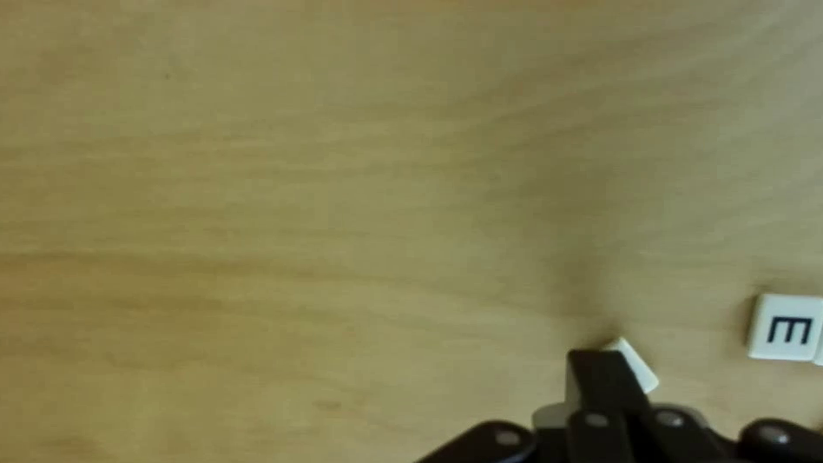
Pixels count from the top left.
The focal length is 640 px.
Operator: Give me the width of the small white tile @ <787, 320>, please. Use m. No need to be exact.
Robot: approximately 0.02 m
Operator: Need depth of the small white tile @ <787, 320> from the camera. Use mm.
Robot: approximately 175 mm
